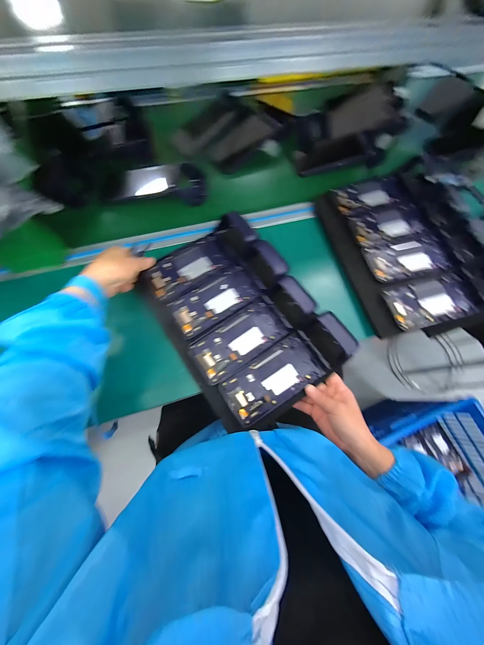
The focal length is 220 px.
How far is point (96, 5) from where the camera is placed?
0.46 meters

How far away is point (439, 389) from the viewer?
4.174 feet

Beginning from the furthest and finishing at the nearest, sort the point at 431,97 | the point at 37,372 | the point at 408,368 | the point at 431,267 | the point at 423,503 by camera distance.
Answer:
1. the point at 408,368
2. the point at 431,97
3. the point at 431,267
4. the point at 423,503
5. the point at 37,372

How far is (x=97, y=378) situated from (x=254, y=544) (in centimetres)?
25.3

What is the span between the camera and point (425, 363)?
125.6 cm

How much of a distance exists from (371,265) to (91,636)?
536 millimetres

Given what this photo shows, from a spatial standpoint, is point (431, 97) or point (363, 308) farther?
point (431, 97)

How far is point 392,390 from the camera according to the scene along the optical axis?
50.25 inches

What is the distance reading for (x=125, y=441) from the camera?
662mm

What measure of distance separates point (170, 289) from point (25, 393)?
237mm

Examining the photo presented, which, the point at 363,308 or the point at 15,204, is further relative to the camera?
the point at 363,308

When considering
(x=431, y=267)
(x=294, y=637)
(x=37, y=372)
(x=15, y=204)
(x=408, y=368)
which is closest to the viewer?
(x=294, y=637)

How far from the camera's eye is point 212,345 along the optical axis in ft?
1.24

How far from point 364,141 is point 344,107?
357 mm

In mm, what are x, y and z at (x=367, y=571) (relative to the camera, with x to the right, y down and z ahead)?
(81, 161, 143)

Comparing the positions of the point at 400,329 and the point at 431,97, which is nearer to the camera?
the point at 400,329

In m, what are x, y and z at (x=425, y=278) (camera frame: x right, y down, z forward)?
(0.353, -0.084, 0.425)

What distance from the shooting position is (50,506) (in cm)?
16.9

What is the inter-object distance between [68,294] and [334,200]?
20.90 inches

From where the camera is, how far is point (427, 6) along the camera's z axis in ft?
1.89

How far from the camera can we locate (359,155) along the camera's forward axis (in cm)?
51.3

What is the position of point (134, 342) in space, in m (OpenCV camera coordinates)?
(-0.215, 0.040, 0.443)

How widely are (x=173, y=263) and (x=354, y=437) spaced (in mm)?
410
